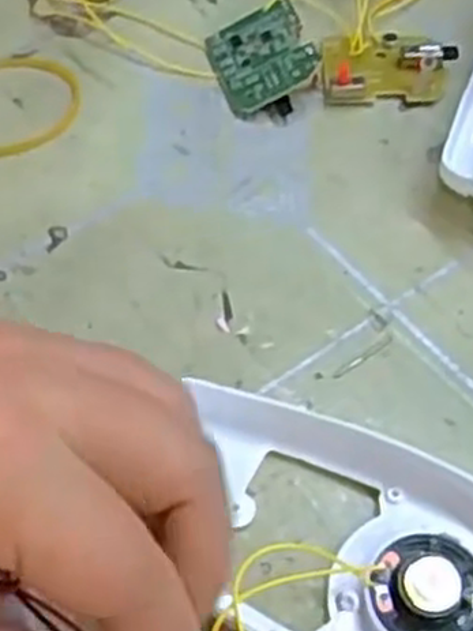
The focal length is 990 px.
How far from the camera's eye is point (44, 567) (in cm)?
16.9

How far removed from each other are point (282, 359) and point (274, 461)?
35mm

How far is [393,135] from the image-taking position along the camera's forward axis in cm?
33.8

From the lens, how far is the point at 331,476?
0.862 feet

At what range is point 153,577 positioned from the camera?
178 mm

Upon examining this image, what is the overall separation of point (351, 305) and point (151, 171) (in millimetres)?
82

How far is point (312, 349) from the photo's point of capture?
29.0 centimetres

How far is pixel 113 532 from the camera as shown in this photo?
17.4cm

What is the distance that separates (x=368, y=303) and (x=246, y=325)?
0.038 meters

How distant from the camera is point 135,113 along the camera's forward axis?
0.342 meters

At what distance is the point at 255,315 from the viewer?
0.296m

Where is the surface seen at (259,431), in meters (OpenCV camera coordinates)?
(0.006, 0.031, 0.264)

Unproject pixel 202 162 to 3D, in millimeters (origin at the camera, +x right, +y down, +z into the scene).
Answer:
(-11, -51, 331)

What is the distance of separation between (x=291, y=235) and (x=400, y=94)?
74 mm

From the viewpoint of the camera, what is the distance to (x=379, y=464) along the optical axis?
0.839ft

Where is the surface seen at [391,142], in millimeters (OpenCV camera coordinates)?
(53, -59, 337)

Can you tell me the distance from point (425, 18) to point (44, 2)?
143mm
